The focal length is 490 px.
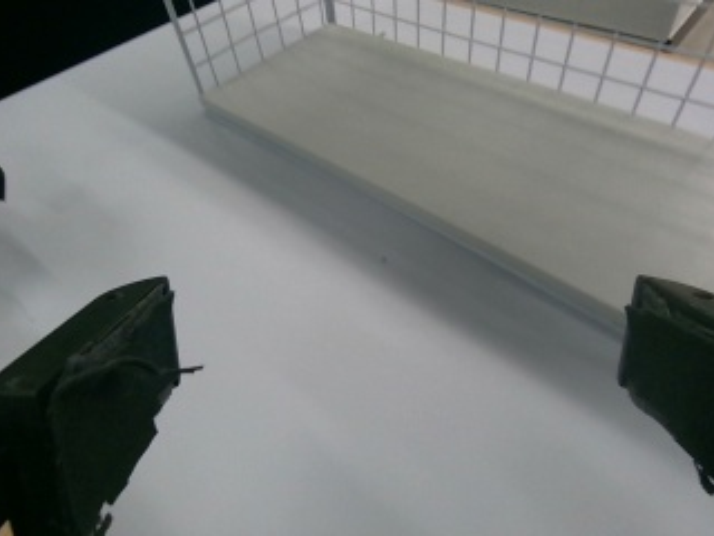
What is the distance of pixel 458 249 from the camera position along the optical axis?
0.909 feet

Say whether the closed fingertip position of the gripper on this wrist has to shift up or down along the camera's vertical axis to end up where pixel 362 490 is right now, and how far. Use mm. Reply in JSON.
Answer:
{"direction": "down", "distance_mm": 86}

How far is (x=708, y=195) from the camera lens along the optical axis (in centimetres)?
26.3

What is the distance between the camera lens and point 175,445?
8.76 inches

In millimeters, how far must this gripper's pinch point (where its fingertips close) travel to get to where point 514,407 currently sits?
133

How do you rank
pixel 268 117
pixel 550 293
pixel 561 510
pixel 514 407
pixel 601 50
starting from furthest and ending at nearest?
pixel 601 50, pixel 268 117, pixel 550 293, pixel 514 407, pixel 561 510

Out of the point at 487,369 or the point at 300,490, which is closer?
the point at 300,490

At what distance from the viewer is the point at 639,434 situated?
203 mm

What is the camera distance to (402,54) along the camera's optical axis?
1.298 ft

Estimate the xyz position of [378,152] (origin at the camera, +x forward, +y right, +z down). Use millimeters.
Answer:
(317, 14, -75)

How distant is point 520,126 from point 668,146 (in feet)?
0.29

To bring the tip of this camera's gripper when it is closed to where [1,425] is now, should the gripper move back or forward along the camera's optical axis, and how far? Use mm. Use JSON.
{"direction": "back", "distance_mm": 55}

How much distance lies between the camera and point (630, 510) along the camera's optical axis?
0.610 ft

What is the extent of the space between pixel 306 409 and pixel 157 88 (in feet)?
1.13

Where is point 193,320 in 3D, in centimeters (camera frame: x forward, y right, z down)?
(26.6, -9.0, 2.9)

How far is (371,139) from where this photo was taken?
12.88 inches

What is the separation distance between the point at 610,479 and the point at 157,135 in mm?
377

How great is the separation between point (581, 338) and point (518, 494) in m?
0.08

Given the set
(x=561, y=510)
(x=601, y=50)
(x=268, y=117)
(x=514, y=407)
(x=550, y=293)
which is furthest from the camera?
(x=601, y=50)

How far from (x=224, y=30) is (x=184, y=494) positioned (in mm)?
447

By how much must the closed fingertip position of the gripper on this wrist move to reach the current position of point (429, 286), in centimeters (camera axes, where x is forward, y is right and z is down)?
(15.1, 3.1, 0.4)

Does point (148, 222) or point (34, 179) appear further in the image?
point (34, 179)

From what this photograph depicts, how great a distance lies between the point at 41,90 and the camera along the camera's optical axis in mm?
461

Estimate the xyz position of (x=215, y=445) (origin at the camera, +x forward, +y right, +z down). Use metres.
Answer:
(0.221, -0.065, 0.081)

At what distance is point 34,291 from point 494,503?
28.1cm

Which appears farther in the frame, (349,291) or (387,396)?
(349,291)

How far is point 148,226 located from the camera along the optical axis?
0.32 meters
